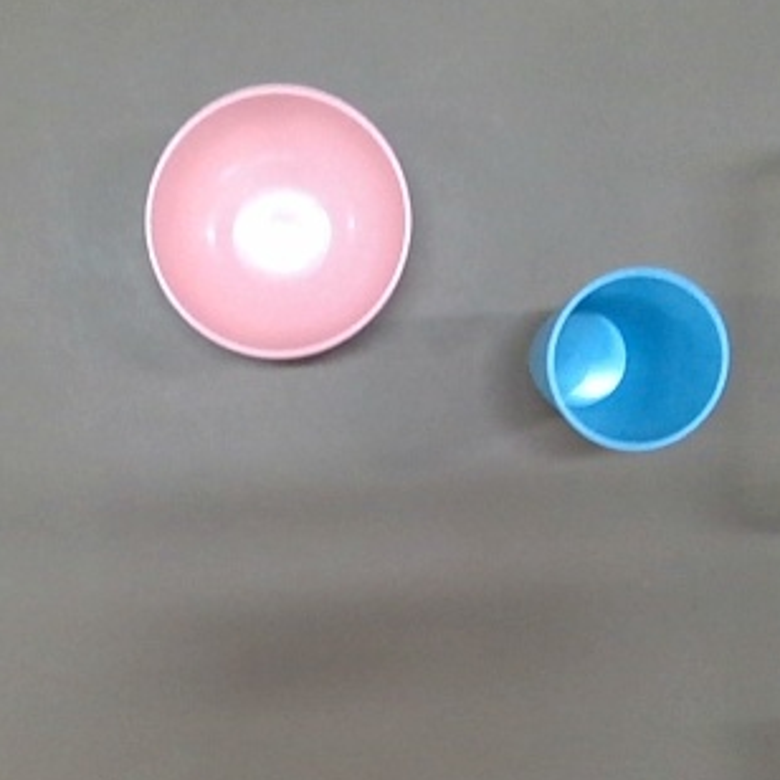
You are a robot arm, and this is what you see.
Sliding the blue cup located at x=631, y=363 straight sideways out of the frame, which way is the longer trip, left or right?
Left
Suppose the image is mirrored so that its top and bottom trade places. Is the blue cup then on the right or left side?
Right
